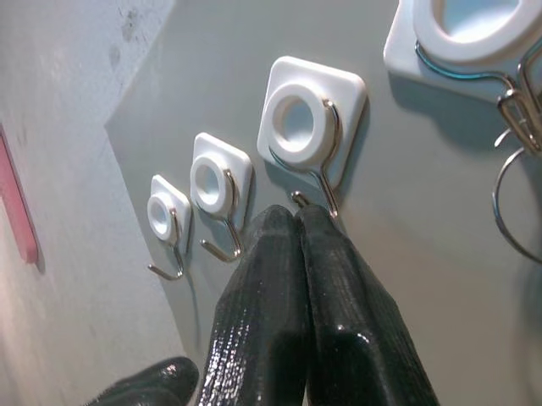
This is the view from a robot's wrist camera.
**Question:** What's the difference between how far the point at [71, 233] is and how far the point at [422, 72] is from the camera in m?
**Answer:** 0.315

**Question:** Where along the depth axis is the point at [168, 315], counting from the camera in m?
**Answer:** 0.244

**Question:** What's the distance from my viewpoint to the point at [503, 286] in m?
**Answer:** 0.092

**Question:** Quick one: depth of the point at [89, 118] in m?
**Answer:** 0.286

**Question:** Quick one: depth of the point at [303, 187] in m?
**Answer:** 0.130

